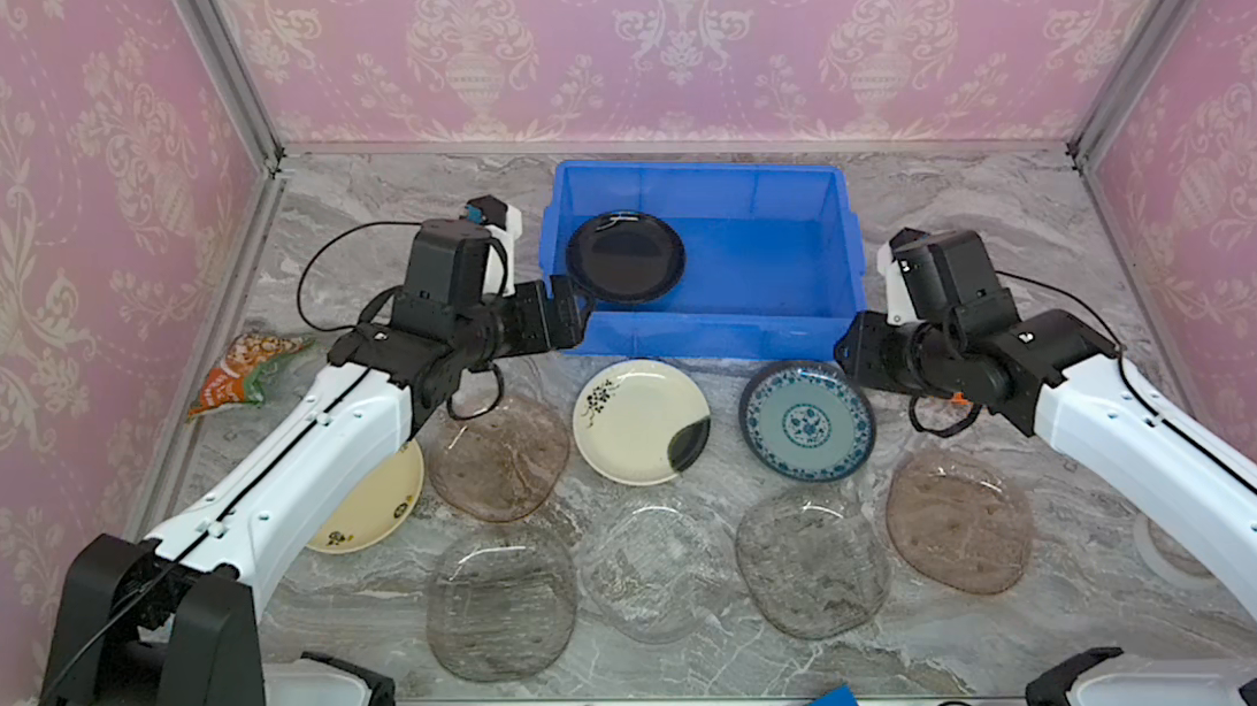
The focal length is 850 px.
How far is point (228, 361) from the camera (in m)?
0.986
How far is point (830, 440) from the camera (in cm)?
94.7
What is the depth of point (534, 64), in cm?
116.5
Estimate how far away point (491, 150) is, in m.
1.260
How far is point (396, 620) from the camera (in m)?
0.836
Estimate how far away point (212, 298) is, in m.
1.137
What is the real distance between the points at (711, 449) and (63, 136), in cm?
73.5
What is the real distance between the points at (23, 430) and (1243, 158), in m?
1.292
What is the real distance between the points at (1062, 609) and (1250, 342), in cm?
38.4
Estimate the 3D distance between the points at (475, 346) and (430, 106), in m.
0.595
